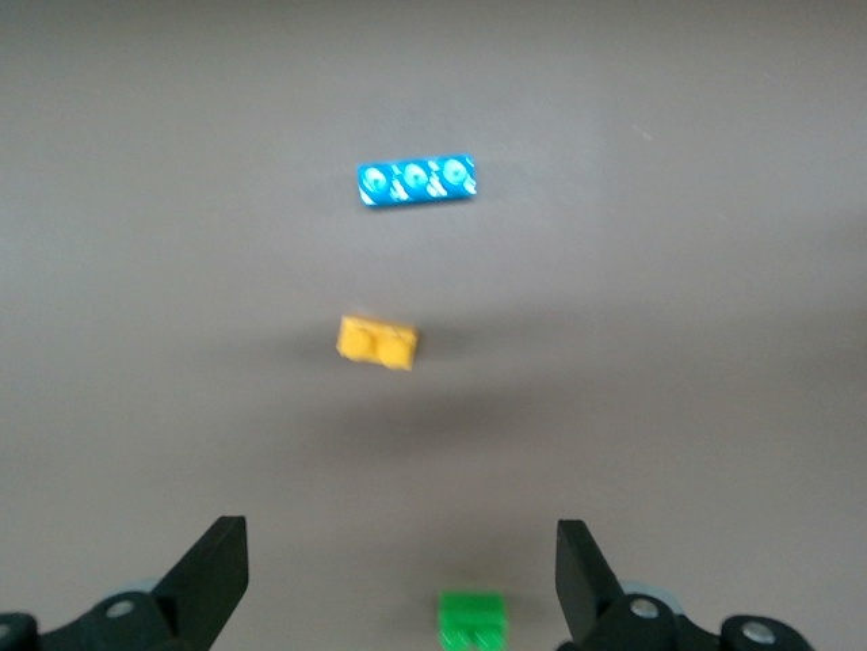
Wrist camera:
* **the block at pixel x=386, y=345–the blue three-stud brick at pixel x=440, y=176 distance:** 14.5 centimeters
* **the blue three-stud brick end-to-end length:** 9.2 centimeters
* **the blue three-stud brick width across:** 3.3 centimeters
